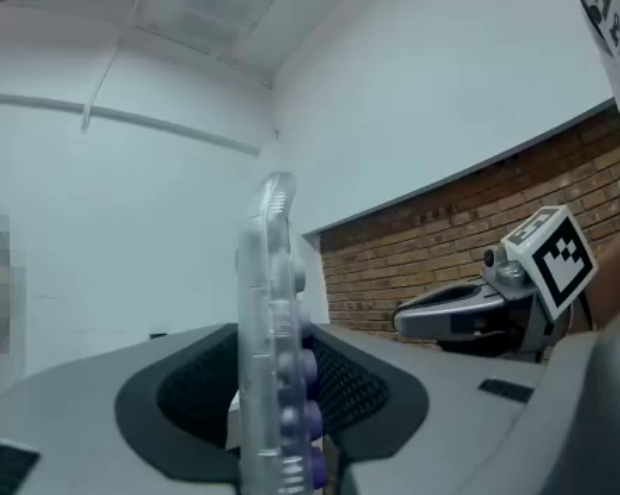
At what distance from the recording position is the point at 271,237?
10.2 cm

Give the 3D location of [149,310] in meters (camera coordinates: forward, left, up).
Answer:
(0.889, 0.807, -0.352)

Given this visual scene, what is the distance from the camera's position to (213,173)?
1.311 m

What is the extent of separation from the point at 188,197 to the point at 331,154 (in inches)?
39.37

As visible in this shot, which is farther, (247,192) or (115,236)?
(247,192)

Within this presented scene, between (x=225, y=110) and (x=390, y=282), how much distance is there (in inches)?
69.62

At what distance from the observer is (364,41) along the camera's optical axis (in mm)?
1193

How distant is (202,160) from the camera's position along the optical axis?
126.2 cm

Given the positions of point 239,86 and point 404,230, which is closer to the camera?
point 404,230

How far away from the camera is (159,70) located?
103.6 cm

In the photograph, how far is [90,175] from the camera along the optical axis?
73.6 cm

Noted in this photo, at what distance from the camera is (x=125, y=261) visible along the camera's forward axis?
0.841 meters

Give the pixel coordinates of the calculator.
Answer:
(272,316)

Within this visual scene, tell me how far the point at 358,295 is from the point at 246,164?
126.0 cm

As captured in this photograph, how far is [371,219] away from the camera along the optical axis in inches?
53.32

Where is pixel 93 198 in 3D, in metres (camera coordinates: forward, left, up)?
(0.744, 1.131, 0.234)

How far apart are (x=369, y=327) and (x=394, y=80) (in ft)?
5.033
